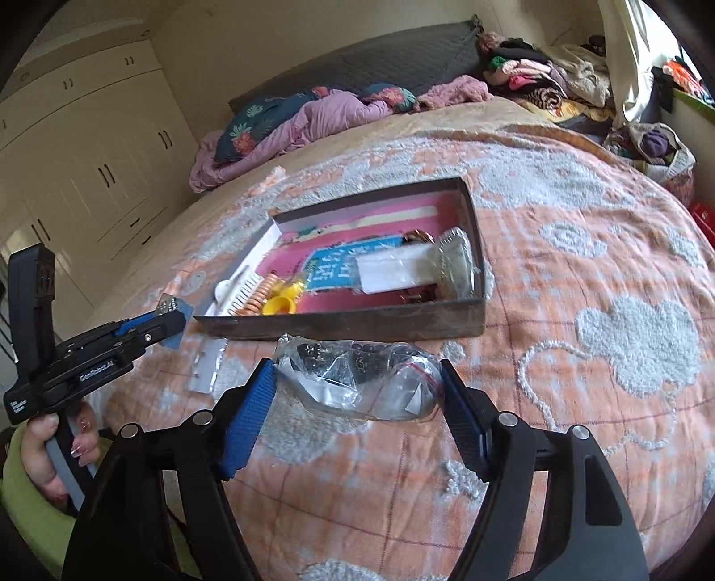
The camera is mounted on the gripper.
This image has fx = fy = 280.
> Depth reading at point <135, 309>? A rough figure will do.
approximately 51 cm
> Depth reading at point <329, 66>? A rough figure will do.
approximately 155 cm
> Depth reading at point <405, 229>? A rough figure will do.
approximately 33 cm
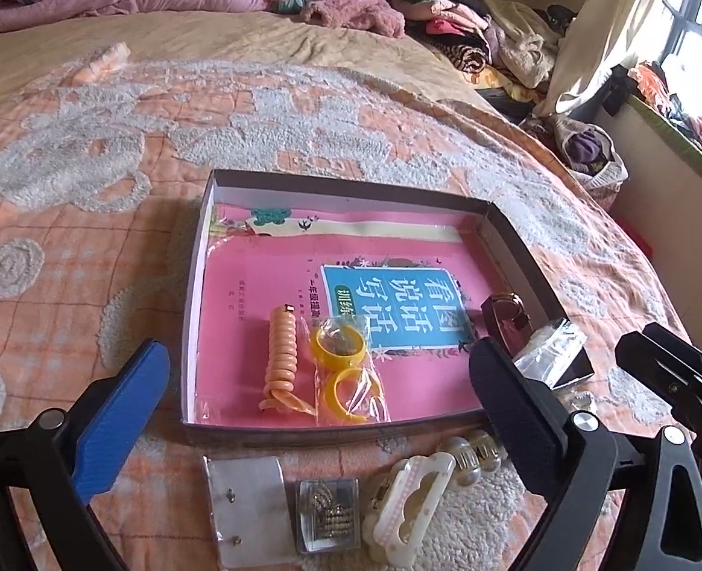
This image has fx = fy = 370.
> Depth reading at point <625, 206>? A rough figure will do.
approximately 141 cm
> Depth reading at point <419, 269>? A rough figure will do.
approximately 34 cm
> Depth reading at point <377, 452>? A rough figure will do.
approximately 22 cm
